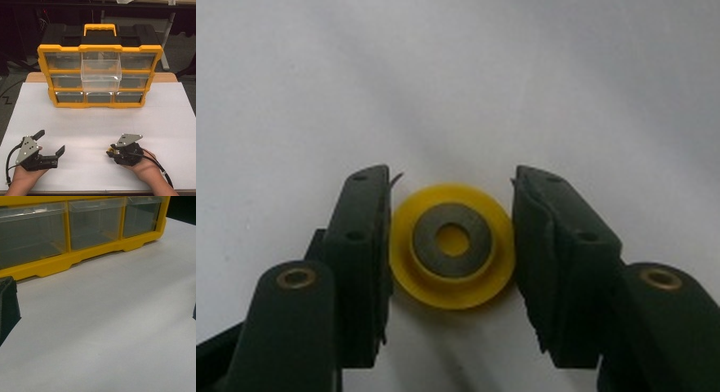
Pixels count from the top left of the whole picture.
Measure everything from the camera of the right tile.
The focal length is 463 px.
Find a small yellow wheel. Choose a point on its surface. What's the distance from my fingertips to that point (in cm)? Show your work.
Where the fingertips would meet: at (452, 221), depth ≈ 11.2 cm
Small yellow wheel: at (434, 278), depth ≈ 9.0 cm
Forward = object depth - fingertip depth = 9.0 - 11.2 = -2.2 cm
Right of the fingertips ≈ -0.5 cm
Down from the fingertips ≈ 1.0 cm
Total distance = √(forward² + right² + down²) = √((-2.2)² + (-0.5)² + 1.0²) = 2.5 cm
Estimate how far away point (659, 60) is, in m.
0.139
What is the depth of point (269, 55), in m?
0.139
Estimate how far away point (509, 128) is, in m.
0.128
